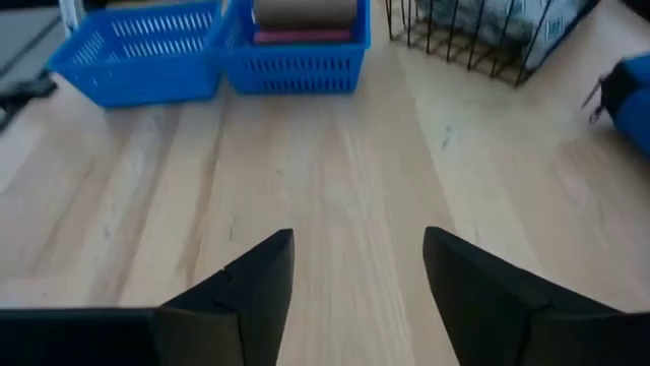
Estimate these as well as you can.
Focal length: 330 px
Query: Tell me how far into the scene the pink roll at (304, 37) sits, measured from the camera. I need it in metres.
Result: 0.339
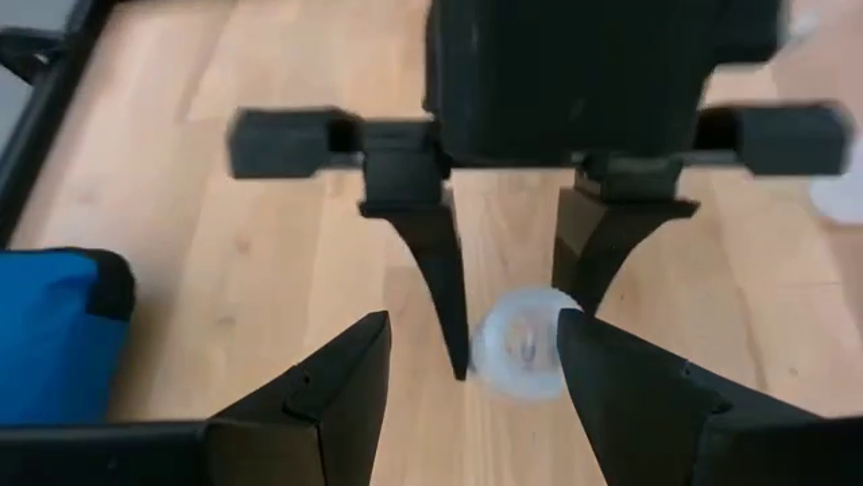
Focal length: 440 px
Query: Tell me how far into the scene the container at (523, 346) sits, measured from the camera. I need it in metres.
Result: 0.136
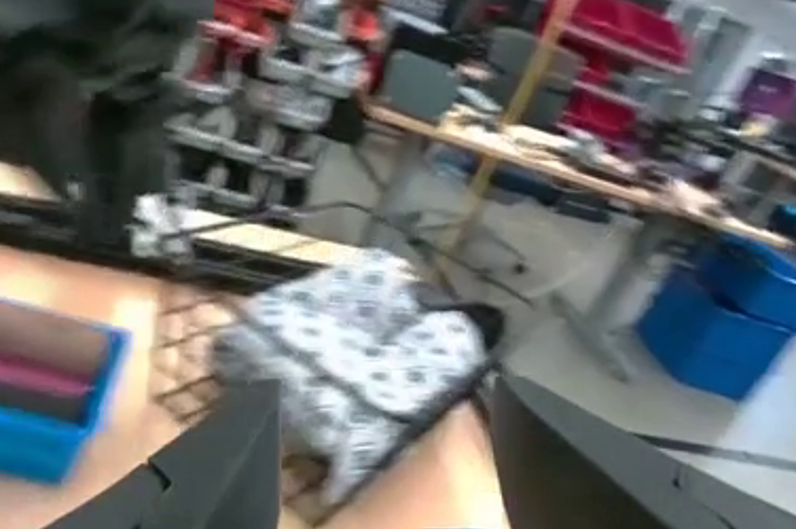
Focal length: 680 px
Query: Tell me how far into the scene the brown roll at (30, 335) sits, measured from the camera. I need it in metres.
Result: 0.431
